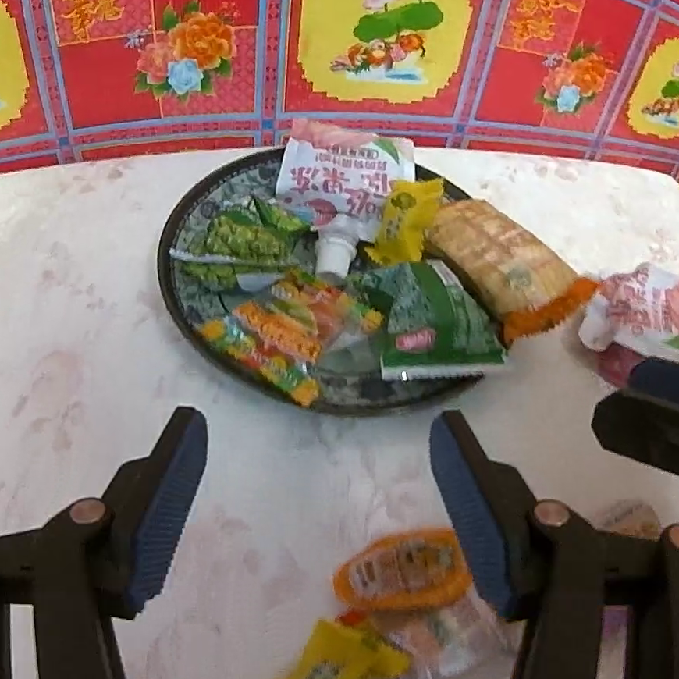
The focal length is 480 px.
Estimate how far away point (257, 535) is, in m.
0.155
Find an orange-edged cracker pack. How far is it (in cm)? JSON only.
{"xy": [507, 258], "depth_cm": 19.9}
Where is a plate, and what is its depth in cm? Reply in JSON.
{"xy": [406, 399], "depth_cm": 17.6}
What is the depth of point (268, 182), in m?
0.267
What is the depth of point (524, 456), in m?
0.182
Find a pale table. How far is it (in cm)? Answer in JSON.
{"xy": [23, 325], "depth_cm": 19.9}
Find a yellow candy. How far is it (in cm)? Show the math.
Location: (402, 219)
Endpoints: (383, 212), (429, 229)
Size in pixels = sqrt((429 - 383)^2 + (229 - 212)^2) = 49 px
Actual size ≈ 2.3 cm
Distance from the camera = focal length * actual size / size in pixels = 480 * 2.3 / 49 = 22.5 cm
